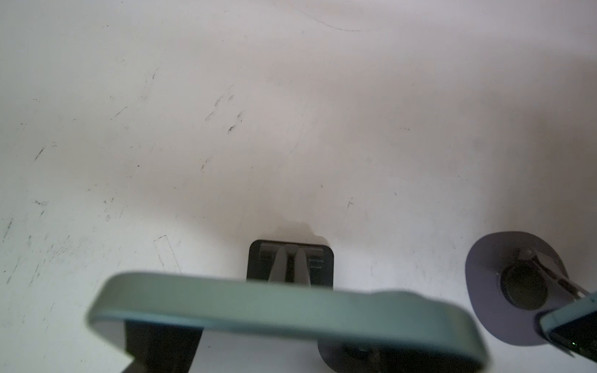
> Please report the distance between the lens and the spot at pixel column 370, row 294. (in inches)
2.1 inches
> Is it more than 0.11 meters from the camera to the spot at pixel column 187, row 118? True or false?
true
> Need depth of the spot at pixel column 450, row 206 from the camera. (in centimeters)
22.2 centimeters
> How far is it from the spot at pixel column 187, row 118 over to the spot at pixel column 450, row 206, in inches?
9.9 inches
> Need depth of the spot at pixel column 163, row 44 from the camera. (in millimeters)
245 millimeters
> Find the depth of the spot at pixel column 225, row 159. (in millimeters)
221 millimeters
